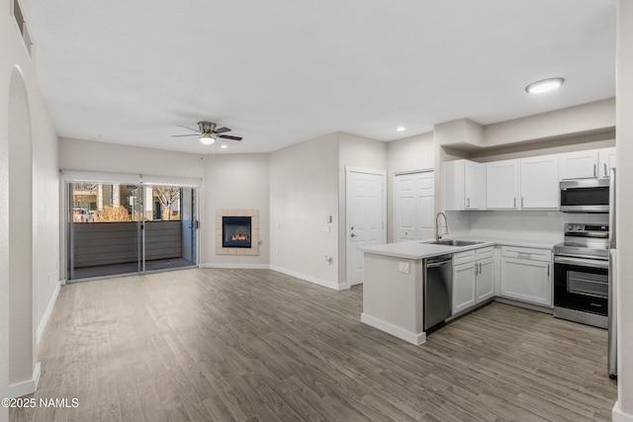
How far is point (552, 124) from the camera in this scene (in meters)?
4.10

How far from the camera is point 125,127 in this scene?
16.3 ft

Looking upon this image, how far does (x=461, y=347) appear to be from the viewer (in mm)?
3012

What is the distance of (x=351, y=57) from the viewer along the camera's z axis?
2.72 m

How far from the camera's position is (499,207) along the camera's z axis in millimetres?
4641

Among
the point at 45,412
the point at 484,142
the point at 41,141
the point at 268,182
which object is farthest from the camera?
the point at 268,182

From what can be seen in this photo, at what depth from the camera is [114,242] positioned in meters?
7.11

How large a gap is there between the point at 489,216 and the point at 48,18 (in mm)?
5882

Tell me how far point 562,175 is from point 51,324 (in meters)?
6.87

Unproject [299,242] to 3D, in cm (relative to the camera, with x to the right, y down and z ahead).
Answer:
(-36, 66, 616)

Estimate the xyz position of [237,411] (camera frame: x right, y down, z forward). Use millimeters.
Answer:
(-551, 1407, 2072)

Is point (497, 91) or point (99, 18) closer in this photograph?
point (99, 18)

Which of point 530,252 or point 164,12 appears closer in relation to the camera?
point 164,12

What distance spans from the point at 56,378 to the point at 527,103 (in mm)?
5831

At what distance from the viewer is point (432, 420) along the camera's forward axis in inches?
77.5

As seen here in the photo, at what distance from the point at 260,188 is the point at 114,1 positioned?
5.25 metres

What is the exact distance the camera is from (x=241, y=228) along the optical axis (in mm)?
7266

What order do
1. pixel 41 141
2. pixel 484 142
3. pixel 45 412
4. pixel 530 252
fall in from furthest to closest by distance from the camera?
pixel 484 142, pixel 530 252, pixel 41 141, pixel 45 412

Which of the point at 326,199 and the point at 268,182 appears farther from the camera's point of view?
the point at 268,182

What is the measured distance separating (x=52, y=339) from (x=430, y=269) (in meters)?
4.19

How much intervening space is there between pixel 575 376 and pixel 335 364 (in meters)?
2.01

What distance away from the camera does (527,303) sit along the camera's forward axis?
4.12 meters

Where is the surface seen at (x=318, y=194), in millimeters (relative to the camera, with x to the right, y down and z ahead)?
(47, -321, 5645)
